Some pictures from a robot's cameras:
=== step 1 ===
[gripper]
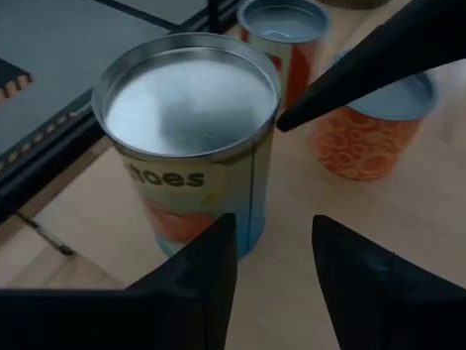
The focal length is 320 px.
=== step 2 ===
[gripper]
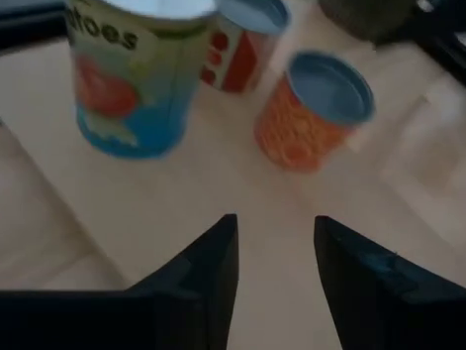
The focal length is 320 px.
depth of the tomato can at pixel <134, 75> About 0.142 m from the camera.
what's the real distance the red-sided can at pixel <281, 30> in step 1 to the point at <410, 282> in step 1 About 0.194 m apart.
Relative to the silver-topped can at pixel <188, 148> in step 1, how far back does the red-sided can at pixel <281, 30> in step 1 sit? The red-sided can at pixel <281, 30> in step 1 sits 0.114 m further back.
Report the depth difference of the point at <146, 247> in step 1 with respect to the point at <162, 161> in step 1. Around 0.087 m deeper.
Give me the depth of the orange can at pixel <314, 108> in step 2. I'd estimate 0.187 m.
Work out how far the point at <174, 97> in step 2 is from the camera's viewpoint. The depth is 0.161 m.
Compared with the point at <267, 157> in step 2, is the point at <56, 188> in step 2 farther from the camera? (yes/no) no
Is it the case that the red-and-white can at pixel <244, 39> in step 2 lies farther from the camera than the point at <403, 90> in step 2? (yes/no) no
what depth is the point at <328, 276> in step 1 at Its depth is about 0.090 m.
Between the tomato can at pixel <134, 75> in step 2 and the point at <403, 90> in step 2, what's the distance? Somewhere around 0.403 m.
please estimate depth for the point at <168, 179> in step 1 Close to 0.106 m.
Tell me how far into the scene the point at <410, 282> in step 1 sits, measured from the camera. I'd estimate 0.061 m.
